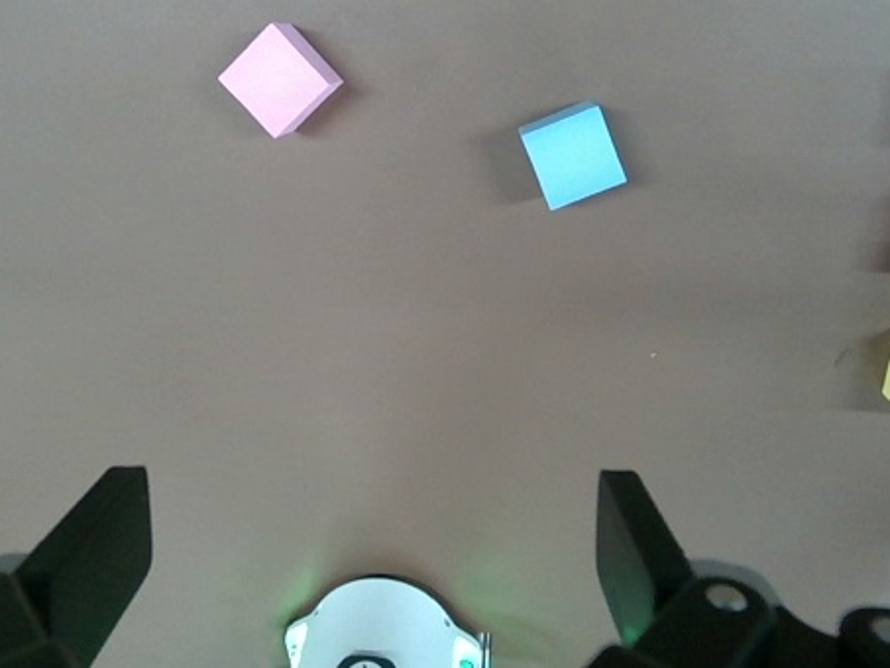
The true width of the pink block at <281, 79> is 66mm.
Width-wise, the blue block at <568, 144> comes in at 59mm.
